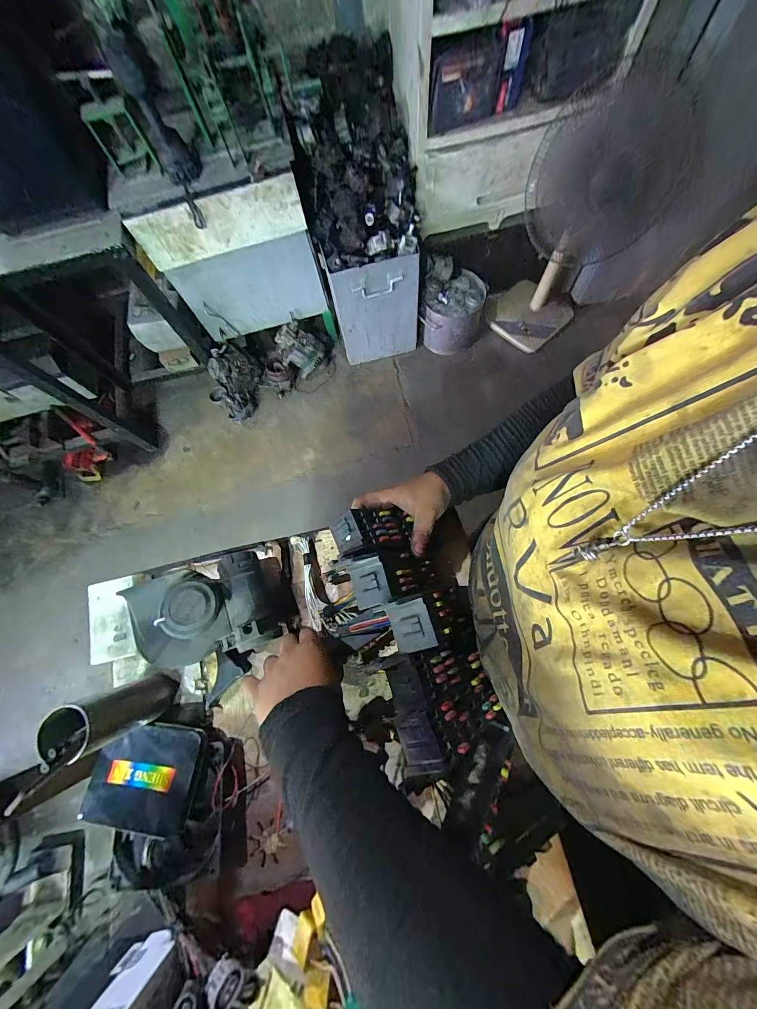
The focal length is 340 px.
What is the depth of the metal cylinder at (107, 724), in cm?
36.0
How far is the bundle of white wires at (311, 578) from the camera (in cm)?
45.0
